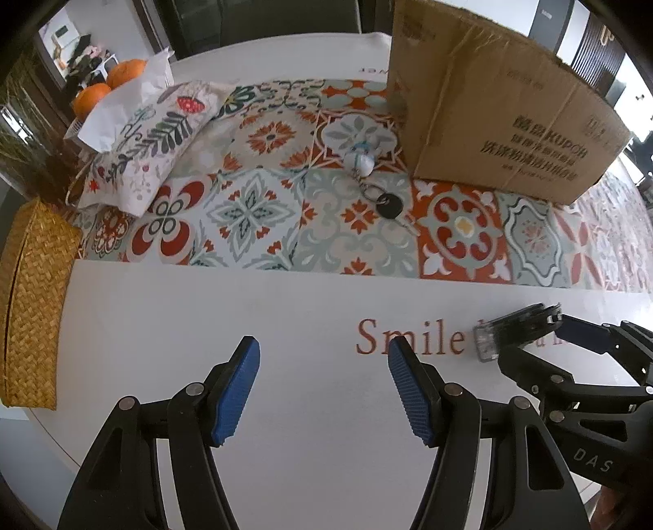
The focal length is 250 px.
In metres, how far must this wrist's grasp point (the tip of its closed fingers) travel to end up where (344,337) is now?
0.039

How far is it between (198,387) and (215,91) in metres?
0.329

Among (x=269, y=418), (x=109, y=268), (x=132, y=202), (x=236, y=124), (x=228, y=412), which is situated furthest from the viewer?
(x=236, y=124)

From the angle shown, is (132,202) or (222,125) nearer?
(132,202)

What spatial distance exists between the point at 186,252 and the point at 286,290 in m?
0.099

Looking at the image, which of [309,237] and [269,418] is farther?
[309,237]

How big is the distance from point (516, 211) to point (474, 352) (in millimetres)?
153

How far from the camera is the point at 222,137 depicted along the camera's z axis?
24.0 cm

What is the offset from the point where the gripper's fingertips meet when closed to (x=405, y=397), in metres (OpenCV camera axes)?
(0.033, 0.013, -0.042)

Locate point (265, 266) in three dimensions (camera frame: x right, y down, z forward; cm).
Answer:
(-4.4, -0.8, 18.6)

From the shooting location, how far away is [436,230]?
0.189m

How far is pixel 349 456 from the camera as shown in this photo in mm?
140

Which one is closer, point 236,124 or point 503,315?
point 503,315

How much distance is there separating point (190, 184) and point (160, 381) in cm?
19.0

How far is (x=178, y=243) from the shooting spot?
0.198 m

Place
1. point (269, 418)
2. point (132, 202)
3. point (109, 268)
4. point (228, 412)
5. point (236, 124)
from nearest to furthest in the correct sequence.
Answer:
point (228, 412) < point (269, 418) < point (132, 202) < point (109, 268) < point (236, 124)

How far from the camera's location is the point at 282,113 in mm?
248

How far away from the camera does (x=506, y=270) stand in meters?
0.175

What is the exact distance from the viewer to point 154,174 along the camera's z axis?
0.192m

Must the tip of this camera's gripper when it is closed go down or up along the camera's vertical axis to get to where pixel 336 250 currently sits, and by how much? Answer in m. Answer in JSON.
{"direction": "up", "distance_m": 0.054}

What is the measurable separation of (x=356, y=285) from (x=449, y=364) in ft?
0.294

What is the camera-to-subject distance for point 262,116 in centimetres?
24.8

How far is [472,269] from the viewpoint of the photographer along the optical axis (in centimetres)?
17.7

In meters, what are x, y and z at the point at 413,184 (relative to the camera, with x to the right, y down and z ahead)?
(0.080, -0.083, 0.204)

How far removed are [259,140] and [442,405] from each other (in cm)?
27.1

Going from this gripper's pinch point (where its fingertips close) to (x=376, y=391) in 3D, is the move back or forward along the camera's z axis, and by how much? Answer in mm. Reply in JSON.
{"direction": "forward", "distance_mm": 23}

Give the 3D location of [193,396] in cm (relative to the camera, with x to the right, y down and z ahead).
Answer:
(-4.4, 4.0, 6.9)
